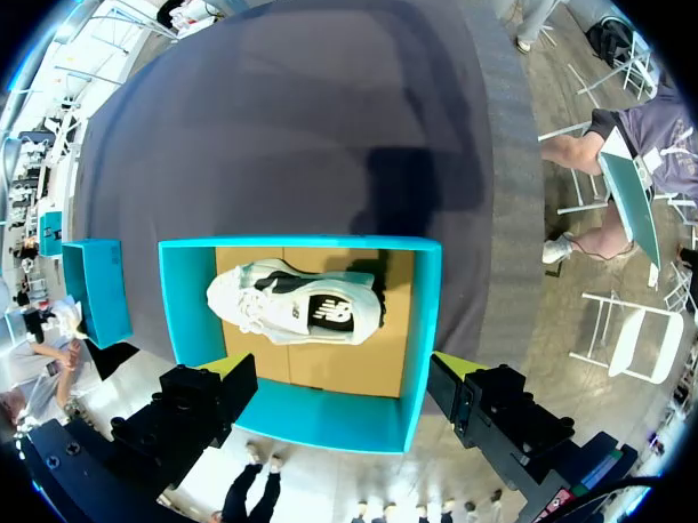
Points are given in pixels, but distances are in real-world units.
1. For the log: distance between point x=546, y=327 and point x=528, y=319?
approximately 43 inches
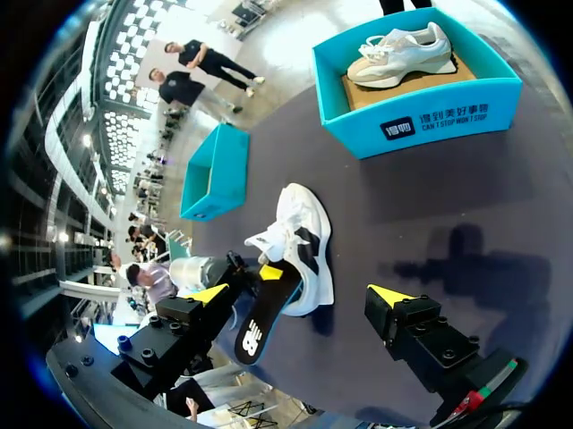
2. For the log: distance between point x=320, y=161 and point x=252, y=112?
approximately 97 inches
